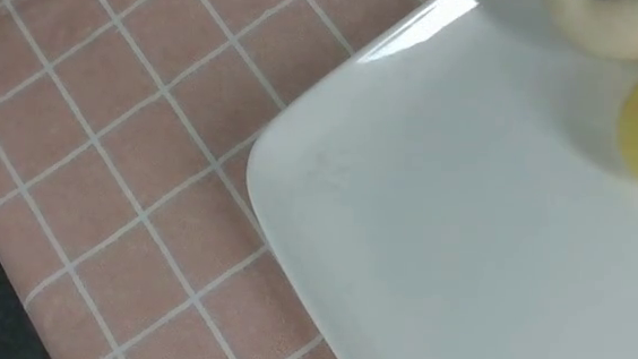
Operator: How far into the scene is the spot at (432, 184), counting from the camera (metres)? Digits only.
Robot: 0.433
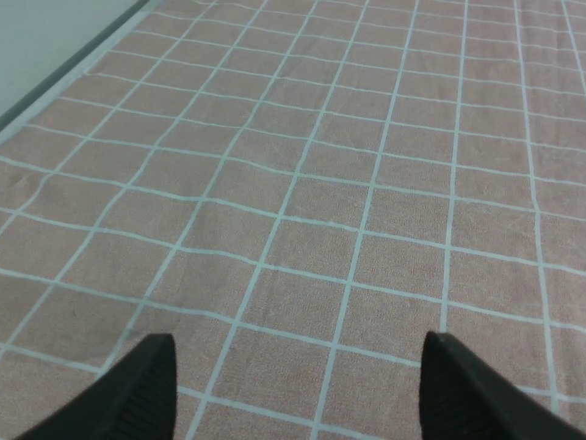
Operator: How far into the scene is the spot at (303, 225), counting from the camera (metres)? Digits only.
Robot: 0.312
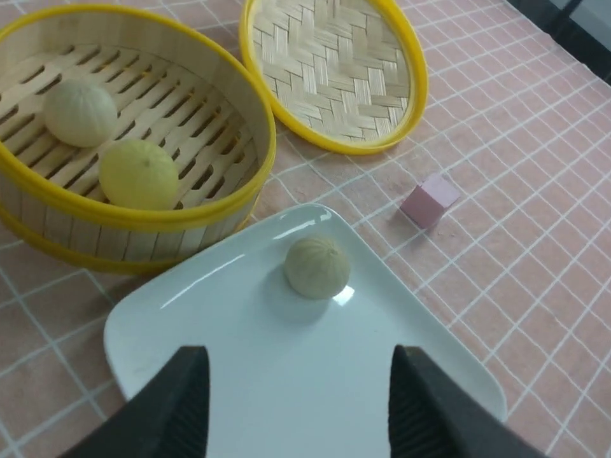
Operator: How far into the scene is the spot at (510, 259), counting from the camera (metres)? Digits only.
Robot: 0.587
